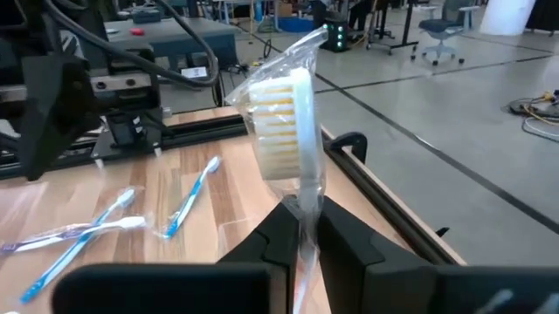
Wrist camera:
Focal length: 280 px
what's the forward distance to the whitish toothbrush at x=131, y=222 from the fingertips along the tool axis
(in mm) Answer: The approach depth from the fingertips to the whitish toothbrush at x=131, y=222 is about 227 mm.
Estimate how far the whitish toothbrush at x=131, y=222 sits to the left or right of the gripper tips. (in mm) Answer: The left-right offset of the whitish toothbrush at x=131, y=222 with respect to the end effector is 210 mm to the left.
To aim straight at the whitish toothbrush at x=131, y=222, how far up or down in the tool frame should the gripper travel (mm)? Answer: In the end effector frame, the vertical misalignment between the approach axis and the whitish toothbrush at x=131, y=222 is 158 mm down.
